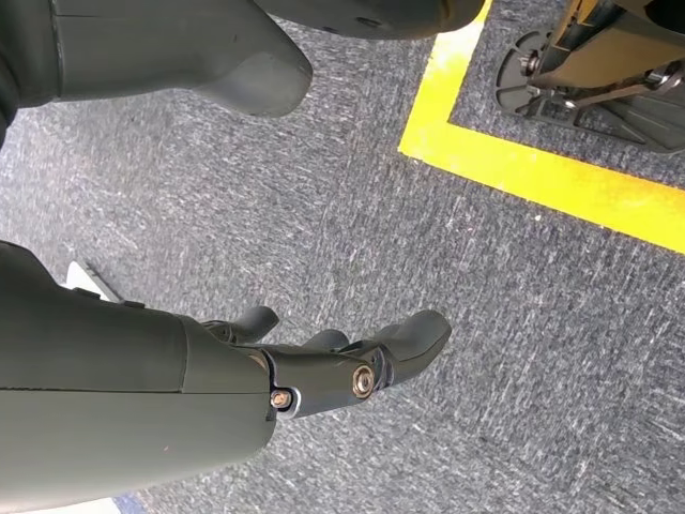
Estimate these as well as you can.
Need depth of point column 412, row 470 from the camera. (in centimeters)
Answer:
About 65.6 centimeters.
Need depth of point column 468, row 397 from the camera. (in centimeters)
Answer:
About 60.3 centimeters.
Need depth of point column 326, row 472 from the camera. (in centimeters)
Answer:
About 75.6 centimeters.
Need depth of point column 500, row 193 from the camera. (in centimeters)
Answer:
About 57.3 centimeters.
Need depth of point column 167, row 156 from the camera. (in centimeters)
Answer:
About 101.9 centimeters.
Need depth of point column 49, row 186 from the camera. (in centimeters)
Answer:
About 145.3 centimeters.
